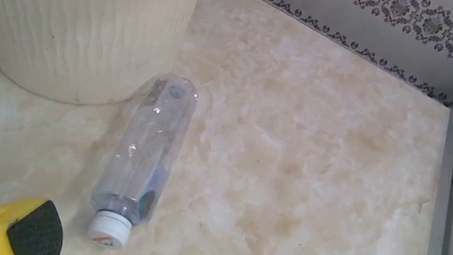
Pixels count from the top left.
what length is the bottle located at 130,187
~182 mm
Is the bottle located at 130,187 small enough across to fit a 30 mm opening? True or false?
False
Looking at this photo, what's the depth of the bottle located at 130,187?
~344 mm
